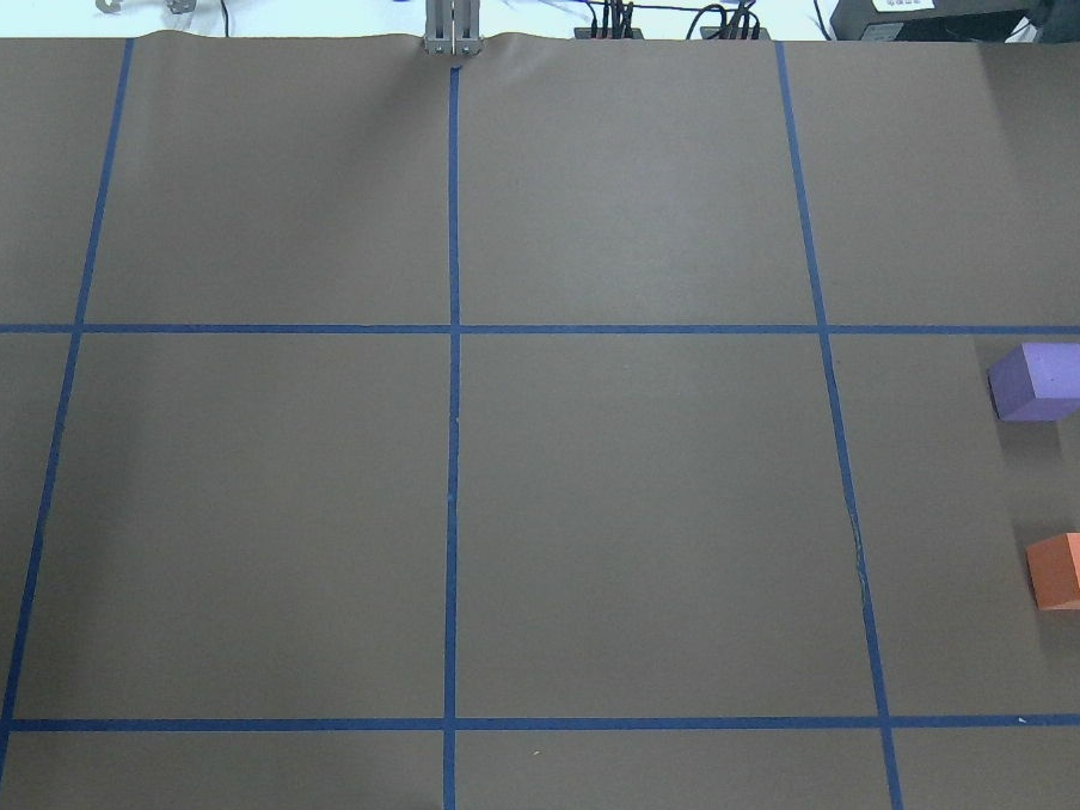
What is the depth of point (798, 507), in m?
0.832
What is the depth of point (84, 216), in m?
0.940
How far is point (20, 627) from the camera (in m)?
0.785
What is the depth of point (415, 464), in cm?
84.9
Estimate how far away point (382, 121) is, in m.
0.997
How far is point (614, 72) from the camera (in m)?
1.026
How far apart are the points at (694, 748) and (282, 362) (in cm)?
55.5
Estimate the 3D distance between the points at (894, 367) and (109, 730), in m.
0.859
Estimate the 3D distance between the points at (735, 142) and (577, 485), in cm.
47.2
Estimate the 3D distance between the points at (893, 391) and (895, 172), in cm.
28.1
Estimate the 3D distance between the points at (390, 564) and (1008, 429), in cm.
64.9
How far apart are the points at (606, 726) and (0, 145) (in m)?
0.932
